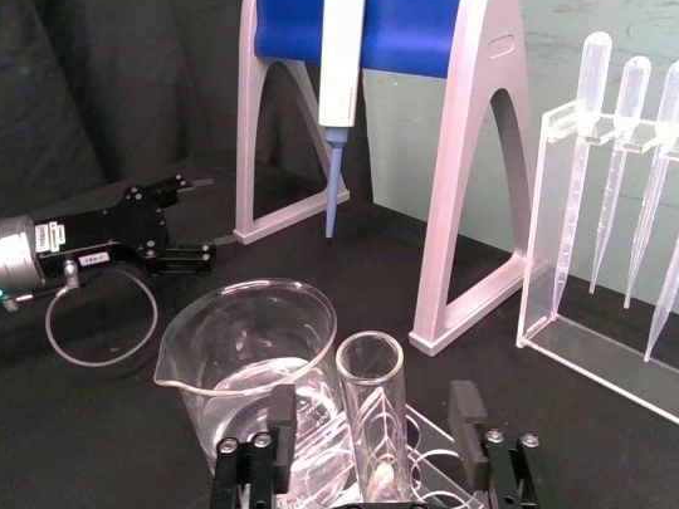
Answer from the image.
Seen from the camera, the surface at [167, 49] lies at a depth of 777 mm.
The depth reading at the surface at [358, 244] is 567 mm.
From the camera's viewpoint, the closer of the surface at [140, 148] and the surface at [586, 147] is the surface at [586, 147].
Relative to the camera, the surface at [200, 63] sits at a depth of 813 mm.
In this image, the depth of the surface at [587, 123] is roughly 299 mm.
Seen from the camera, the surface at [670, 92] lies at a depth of 260 mm.
